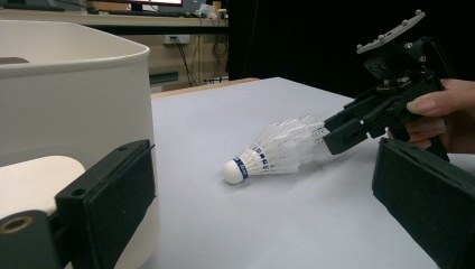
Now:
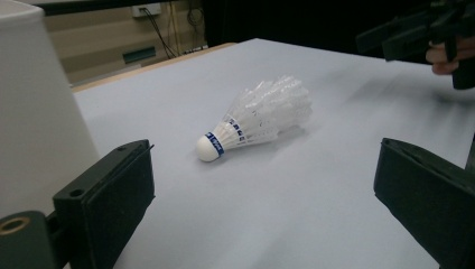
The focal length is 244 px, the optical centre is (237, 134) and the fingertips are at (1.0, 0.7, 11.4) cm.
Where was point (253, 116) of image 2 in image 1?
[278, 148]
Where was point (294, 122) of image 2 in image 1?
[313, 159]
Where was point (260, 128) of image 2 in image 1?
[283, 160]
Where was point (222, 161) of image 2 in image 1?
[245, 185]
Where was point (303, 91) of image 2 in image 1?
[324, 131]
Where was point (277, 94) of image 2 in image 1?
[301, 131]
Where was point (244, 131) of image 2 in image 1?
[269, 161]
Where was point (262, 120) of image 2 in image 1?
[286, 153]
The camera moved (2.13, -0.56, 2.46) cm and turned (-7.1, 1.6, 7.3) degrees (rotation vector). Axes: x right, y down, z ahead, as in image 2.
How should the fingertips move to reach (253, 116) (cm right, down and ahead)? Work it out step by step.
Same point in image 1: (278, 148)
Lens distortion: small
With the camera's turn undone = (278, 148) rotated by (7.1, -1.6, -7.3) degrees = (271, 113)
Parallax in x = 271 − 253 = 18 px
Pixels from centre = 271 − 237 = 34 px
Depth = (focal length × move right − pixels from centre × move ahead) / parallax = (244 × 2.13 − 34 × 2.46) / 18 = (519.72 − 83.64) / 18 = 436.08 / 18 = 24.2 cm
Right of the camera = (x − centre x) × depth / focal length = (253 − 237) × 24.2 / 244 = 1.6 cm
Down from the camera = (y − centre y) × depth / focal length = (116 − 134) × 24.2 / 244 = -1.8 cm
From the fingertips = (right, down, depth) − fingertips = (1.6, -1.8, 24.2) − (1.0, 0.7, 11.4) = (0.6, -2.5, 12.8) cm
Between the fingers? no
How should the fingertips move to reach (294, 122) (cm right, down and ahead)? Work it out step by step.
Same point in image 1: (313, 159)
Lens distortion: small, but the point shifts too little to triangulate reliably
Depth ≈ 26.9 cm
Right of the camera = (x − centre x) × depth / focal length = (294 − 237) × 26.9 / 244 = 6.3 cm
Down from the camera = (y − centre y) × depth / focal length = (122 − 134) × 26.9 / 244 = -1.3 cm
From the fingertips = (right, down, depth) − fingertips = (6.3, -1.3, 26.9) − (1.0, 0.7, 11.4) = (5.3, -2.0, 15.5) cm
Between the fingers? no
